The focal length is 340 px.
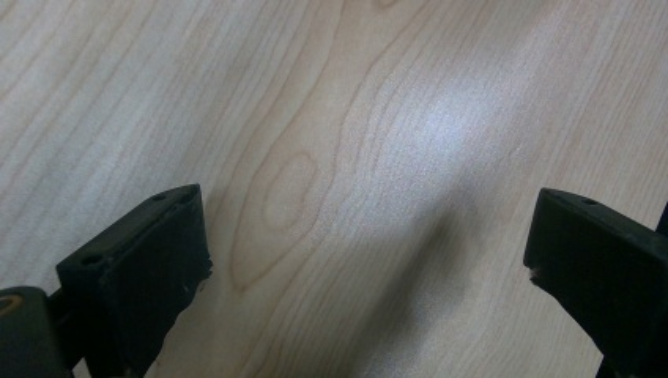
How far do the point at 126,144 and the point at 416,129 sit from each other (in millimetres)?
87

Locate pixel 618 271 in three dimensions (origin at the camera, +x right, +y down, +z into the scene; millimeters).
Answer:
(56, 16, 66)

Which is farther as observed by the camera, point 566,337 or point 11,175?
point 566,337

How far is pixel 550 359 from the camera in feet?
0.38

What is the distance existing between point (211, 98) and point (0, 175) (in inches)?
2.31

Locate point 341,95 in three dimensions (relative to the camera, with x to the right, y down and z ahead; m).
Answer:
(0.002, -0.029, 0.107)

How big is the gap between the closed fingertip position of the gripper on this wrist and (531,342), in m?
0.07

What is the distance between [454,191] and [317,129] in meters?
0.05

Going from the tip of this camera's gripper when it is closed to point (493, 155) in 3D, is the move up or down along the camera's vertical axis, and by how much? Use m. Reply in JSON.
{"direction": "up", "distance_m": 0.019}

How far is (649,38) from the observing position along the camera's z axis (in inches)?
4.98

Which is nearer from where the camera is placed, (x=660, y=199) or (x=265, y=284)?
(x=265, y=284)

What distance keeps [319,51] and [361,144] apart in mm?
32

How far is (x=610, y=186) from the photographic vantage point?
121 millimetres

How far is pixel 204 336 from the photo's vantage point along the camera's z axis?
0.319 feet

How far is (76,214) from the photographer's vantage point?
0.09 metres

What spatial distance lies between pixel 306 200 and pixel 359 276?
0.03m

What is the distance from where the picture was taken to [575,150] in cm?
12.0

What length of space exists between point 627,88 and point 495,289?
0.09 metres

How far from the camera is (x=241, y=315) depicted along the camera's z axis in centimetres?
9.9

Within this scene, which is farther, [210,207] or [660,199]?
[660,199]

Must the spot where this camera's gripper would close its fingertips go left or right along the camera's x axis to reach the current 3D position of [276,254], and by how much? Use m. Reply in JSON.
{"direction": "left", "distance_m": 0.027}

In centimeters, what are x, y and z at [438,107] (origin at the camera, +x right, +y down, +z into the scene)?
(3.4, -2.7, 11.2)

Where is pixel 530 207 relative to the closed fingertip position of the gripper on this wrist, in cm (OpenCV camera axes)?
(5.7, -0.1, 0.2)

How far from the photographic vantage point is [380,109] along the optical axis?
0.356ft

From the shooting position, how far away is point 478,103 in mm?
114
